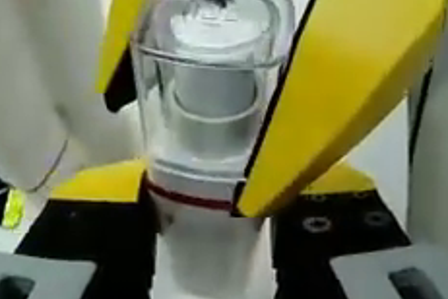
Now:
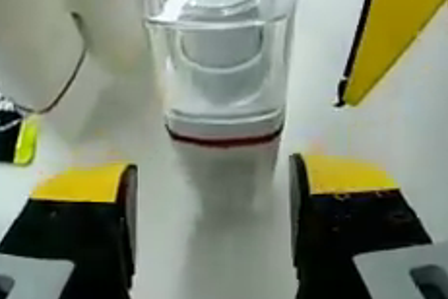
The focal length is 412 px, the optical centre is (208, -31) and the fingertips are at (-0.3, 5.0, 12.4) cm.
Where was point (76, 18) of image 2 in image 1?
[61, 114]
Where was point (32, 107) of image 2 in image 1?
[18, 187]
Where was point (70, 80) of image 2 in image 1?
[53, 166]
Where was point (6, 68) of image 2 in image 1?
out of view
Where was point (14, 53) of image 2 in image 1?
[3, 149]
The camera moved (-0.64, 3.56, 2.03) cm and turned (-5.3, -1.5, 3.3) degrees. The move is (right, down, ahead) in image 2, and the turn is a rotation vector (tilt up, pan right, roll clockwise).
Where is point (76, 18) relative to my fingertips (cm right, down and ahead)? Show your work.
Same point in image 1: (61, 114)
Lens distortion: too large to triangulate
Estimated depth ~ 16.7 cm
Right of the camera ~ -5.6 cm
Down from the camera ~ 2.1 cm
Offset = (right, down, depth) - fingertips = (-5.6, 2.1, 16.7) - (-0.3, 5.0, 12.4) = (-5.3, -2.9, 4.3) cm
Is that point where the fingertips would close? no
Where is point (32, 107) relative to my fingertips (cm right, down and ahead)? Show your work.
Same point in image 1: (18, 187)
Lens distortion: too large to triangulate
Estimated depth ~ 14.7 cm
Right of the camera ~ -7.0 cm
Down from the camera ~ 5.5 cm
Offset = (right, down, depth) - fingertips = (-7.0, 5.5, 14.7) - (-0.3, 5.0, 12.4) = (-6.7, 0.5, 2.3) cm
Is that point where the fingertips would close? no
